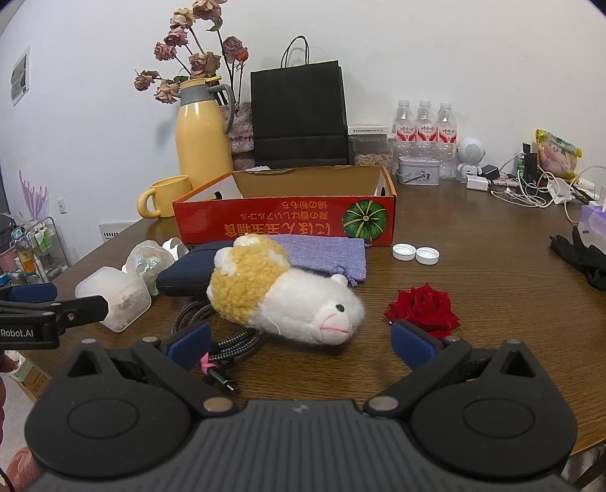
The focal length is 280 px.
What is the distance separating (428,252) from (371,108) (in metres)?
0.580

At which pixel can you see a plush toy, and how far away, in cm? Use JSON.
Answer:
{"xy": [282, 293], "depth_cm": 19.3}

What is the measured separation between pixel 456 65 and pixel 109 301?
0.951 meters

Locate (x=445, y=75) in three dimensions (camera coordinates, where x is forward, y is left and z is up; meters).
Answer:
(0.624, -0.414, 0.514)

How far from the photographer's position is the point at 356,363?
0.205 metres

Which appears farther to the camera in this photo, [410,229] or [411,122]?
[411,122]

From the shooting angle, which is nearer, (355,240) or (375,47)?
(355,240)

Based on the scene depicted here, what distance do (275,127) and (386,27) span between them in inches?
18.12

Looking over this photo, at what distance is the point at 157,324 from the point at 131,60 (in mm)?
1121

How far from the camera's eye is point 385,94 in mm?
699

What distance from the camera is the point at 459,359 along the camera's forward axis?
7.3 cm

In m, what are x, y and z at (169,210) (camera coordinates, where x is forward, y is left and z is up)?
(0.581, 0.298, 0.096)

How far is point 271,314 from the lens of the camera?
0.192 metres

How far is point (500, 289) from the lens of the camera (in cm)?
26.0

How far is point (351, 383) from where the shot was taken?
0.188 metres

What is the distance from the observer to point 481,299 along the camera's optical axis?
0.821 ft

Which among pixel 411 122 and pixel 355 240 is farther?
pixel 411 122

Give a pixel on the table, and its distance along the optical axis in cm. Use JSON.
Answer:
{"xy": [492, 287], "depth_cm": 26.6}

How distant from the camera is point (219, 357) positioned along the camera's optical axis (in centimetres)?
19.9

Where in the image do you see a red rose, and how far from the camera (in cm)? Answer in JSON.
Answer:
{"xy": [426, 308], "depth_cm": 20.6}
